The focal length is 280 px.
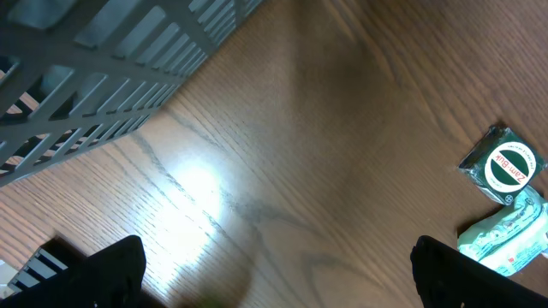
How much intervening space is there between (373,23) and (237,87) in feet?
0.522

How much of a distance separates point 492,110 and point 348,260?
239 mm

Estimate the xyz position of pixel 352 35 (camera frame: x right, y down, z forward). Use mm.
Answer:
(81, -126, 293)

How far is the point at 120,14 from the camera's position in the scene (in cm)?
9.9

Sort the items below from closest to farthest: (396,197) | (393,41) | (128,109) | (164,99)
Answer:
(128,109) < (164,99) < (393,41) < (396,197)

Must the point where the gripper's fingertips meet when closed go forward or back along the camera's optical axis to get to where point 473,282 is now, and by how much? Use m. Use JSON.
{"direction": "back", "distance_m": 0.029}

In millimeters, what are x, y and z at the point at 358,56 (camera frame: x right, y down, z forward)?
(88, -106, 296)

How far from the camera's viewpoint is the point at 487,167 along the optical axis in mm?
296

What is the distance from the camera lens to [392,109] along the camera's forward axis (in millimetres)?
306

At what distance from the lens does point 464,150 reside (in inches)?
12.50

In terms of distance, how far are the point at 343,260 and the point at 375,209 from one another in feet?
0.237

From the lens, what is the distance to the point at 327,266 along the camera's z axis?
1.084 ft

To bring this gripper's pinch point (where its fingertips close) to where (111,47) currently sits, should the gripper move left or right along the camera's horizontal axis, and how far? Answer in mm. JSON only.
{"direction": "left", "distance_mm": 66}

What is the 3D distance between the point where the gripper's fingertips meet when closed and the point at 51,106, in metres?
0.108

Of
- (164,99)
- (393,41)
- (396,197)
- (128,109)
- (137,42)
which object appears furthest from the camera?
(396,197)

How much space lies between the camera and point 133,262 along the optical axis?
0.291 feet

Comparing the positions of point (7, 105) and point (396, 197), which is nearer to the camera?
point (7, 105)

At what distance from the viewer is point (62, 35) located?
0.274 ft

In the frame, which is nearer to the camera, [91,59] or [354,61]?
[91,59]

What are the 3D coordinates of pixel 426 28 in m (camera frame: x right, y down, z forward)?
(0.162, -0.135, 0.295)

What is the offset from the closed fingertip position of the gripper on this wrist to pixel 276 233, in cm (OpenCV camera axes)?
(0.1, 5.8, 22.6)

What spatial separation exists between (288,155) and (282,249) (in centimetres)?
11.1

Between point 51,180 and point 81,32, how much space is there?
28.5cm

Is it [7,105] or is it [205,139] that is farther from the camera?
[205,139]

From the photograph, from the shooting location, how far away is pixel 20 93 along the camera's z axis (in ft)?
0.305

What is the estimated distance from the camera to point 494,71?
0.306 m

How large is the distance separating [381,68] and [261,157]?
162 millimetres
